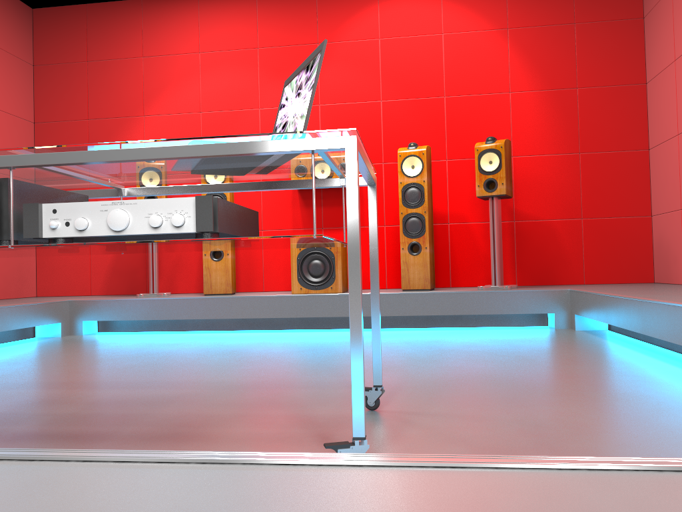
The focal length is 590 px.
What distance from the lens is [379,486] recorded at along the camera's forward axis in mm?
424

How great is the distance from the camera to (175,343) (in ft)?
11.6

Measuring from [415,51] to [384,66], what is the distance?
272 millimetres

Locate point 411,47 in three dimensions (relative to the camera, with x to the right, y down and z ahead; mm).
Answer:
(558, -1657, 4688)

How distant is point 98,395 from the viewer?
2.04 meters

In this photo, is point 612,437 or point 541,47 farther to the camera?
point 541,47

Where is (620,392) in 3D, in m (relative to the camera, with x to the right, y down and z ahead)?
(0.88, 0.43, 1.86)

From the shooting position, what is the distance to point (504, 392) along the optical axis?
1.90 m

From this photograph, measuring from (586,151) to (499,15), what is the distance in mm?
1249

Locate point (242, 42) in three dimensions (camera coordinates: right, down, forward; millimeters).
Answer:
(-816, -1761, 4874)

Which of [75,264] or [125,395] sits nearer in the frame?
[125,395]

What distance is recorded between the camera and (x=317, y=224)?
4.76 m

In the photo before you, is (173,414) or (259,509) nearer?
(259,509)

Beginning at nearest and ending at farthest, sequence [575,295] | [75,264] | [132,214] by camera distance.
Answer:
[132,214]
[575,295]
[75,264]

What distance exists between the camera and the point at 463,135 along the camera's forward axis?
4617mm

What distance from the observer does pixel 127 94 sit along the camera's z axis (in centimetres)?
499

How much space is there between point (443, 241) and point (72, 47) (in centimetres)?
356

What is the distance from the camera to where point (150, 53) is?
196 inches

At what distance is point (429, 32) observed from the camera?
184 inches

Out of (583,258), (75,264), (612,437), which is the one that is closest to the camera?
(612,437)

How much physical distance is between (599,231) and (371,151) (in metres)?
1.84

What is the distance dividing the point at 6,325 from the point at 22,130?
2147mm

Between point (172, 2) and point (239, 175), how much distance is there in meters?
3.95
